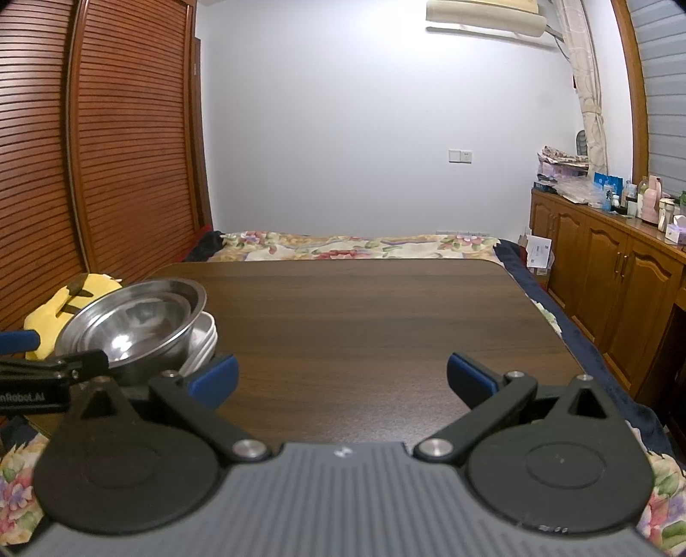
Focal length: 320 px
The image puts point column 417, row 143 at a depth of 198cm.
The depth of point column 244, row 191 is 226cm.
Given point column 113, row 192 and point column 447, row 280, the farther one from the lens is point column 113, row 192.
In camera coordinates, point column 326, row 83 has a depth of 189cm.
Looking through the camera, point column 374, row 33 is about 171cm away.
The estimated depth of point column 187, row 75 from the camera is 110cm.
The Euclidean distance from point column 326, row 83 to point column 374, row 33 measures 52cm.
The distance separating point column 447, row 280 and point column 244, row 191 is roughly 214cm.
